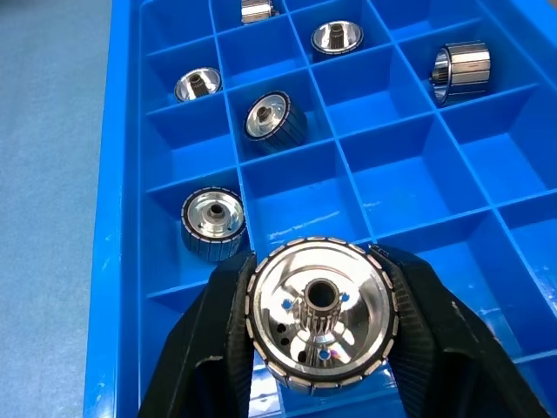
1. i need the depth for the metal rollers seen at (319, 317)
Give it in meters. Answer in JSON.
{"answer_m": 0.079}
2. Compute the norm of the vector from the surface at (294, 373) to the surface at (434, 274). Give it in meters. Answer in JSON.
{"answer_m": 0.039}
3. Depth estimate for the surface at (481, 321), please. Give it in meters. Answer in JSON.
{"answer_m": 0.067}
